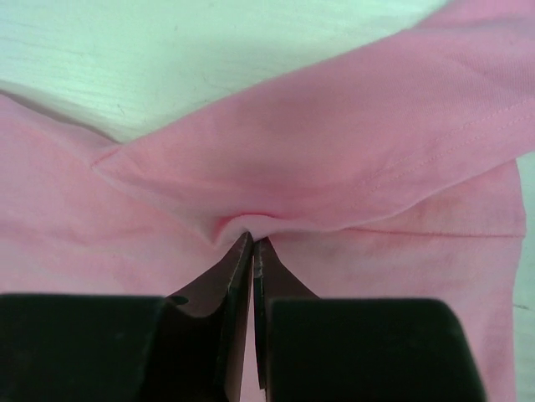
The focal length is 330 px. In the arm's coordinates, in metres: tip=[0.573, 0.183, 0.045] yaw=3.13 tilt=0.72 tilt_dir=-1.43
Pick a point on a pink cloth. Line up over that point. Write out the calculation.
Pink cloth: pixel (369, 158)
Going straight down, the gripper lands at: (259, 233)
Error right in the image ≈ 0.052 m
Error up in the image ≈ 0.038 m
Image right, in the arm's axes = (cos(yaw), sin(yaw)) = (cos(3.13), sin(3.13)) = (-1.000, 0.012)
Image up, in the arm's axes = (-sin(yaw), cos(yaw)) = (-0.012, -1.000)
Move = error right · image right + error up · image up = 0.052 · (-1.000, 0.012) + 0.038 · (-0.012, -1.000) = (-0.052, -0.037) m
New position = tip + move = (0.573, 0.183) + (-0.052, -0.037) = (0.521, 0.146) m
Distance to move = √((-0.052)² + (-0.037)²) = 0.064 m
Lined up already (within 0.02 m)? 0.064 ≥ 0.02, so no
